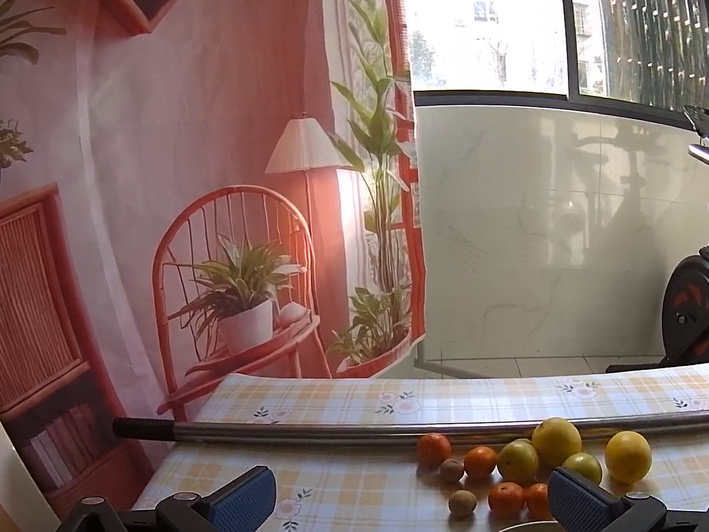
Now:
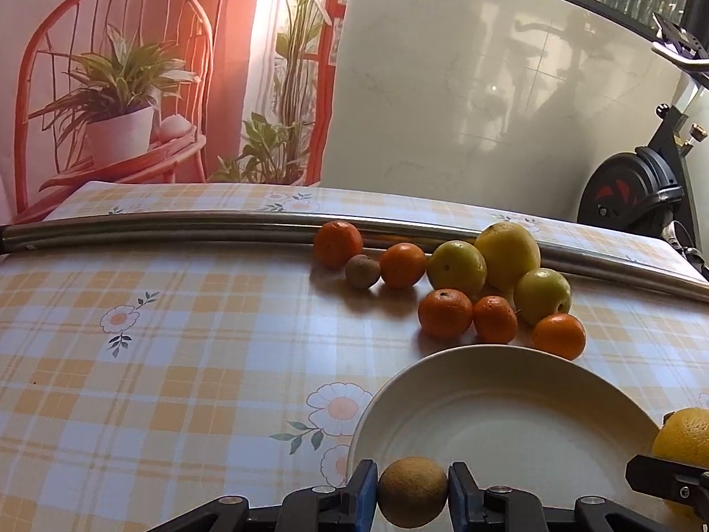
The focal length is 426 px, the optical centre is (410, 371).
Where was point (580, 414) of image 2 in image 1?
out of view
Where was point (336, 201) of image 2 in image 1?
[433, 396]
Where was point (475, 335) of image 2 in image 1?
[527, 511]
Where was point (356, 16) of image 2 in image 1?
[428, 175]
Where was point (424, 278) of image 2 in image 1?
[496, 469]
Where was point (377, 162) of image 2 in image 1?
[473, 307]
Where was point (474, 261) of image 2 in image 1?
[528, 456]
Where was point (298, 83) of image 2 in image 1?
[391, 252]
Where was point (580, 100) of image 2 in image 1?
[645, 206]
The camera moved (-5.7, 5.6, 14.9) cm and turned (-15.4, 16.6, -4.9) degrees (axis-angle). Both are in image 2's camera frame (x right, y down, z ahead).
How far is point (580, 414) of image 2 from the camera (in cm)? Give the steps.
Same point in image 1: out of view, so can't triangulate
Estimated depth ≈ 25.2 cm
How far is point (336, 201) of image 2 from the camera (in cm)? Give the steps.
Same point in image 1: (433, 396)
Lens distortion: too large to triangulate
Estimated depth ≈ 43.4 cm
